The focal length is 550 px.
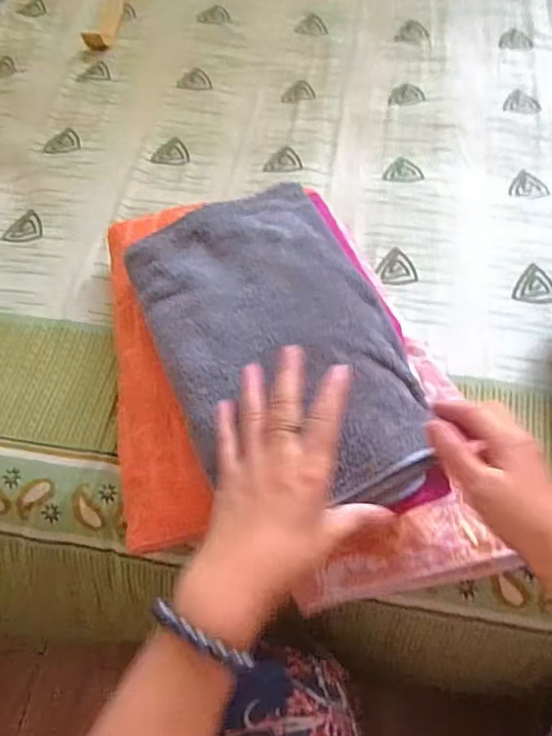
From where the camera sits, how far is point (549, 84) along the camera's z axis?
74.3 cm

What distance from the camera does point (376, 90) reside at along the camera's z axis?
75.8cm

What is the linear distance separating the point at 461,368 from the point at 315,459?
251 millimetres

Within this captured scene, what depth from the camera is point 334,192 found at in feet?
2.186

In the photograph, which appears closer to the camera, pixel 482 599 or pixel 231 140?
pixel 482 599

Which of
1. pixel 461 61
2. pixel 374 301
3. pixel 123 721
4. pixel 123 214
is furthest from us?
pixel 461 61

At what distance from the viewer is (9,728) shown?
864 millimetres

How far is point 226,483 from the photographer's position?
375mm

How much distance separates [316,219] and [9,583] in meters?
0.473

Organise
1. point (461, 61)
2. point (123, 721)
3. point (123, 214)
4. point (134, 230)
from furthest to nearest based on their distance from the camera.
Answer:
point (461, 61) → point (123, 214) → point (134, 230) → point (123, 721)

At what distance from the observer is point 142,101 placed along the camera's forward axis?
0.793 metres

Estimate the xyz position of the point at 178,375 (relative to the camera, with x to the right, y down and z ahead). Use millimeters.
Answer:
(-78, 8, 463)

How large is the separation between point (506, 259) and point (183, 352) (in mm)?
367

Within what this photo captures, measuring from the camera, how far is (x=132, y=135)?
0.756 m

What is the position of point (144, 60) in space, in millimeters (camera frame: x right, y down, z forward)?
(-182, -433, 839)

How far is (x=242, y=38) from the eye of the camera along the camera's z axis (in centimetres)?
85.1

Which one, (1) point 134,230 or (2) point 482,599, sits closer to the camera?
(2) point 482,599

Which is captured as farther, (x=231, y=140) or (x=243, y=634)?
(x=231, y=140)

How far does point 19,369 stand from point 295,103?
1.619 ft

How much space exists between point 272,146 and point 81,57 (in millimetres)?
335

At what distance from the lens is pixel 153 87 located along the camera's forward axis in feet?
2.650

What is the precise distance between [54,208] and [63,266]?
0.304ft

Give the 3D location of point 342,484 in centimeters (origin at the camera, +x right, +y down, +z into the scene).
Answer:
(4.9, 8.5, 39.6)
